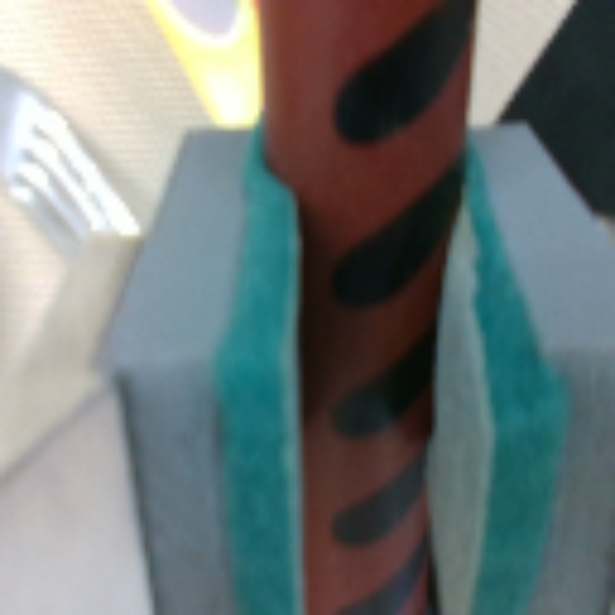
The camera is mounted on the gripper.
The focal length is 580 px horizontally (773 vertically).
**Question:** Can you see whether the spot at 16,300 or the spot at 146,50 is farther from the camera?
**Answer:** the spot at 16,300

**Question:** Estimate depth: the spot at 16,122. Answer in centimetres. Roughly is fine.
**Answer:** 20 centimetres

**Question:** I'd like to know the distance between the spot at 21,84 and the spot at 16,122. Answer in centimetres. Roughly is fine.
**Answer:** 1 centimetre

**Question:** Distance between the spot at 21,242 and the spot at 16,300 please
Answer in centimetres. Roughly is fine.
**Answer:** 2 centimetres

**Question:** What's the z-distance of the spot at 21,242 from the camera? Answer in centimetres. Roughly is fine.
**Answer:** 22 centimetres

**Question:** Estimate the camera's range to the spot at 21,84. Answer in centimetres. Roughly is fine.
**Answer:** 20 centimetres

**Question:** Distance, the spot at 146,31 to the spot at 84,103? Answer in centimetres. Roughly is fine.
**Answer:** 3 centimetres

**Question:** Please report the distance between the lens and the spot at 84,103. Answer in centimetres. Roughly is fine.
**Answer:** 20 centimetres

